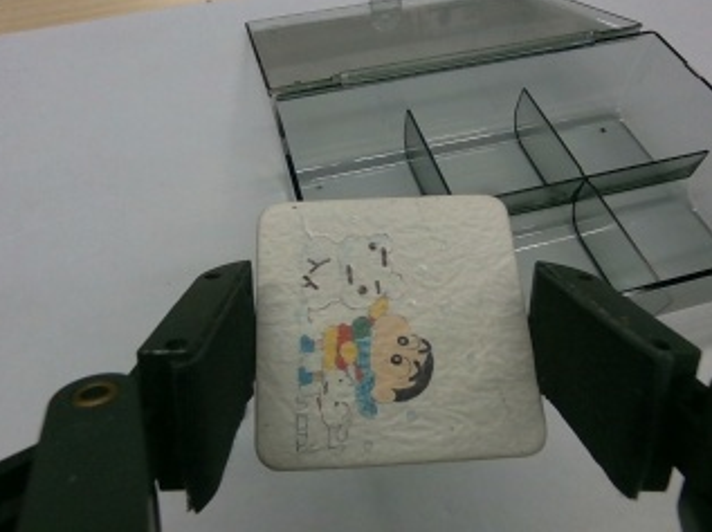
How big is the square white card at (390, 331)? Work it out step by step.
True span ≈ 4.9 cm
Endpoints: (259, 337), (526, 325)
Span in pixels = √((526 − 259)² + (337 − 325)²) = 267 px
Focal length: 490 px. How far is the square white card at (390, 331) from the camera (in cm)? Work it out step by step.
Distance = focal length × true span ÷ span in pixels = 490 × 4.9 ÷ 267 = 9.0 cm
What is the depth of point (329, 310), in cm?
9.0
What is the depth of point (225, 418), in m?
0.08
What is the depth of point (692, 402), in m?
0.07
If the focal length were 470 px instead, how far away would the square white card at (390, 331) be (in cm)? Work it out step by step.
Distance = focal length × true span ÷ span in pixels = 470 × 4.9 ÷ 267 = 8.6 cm
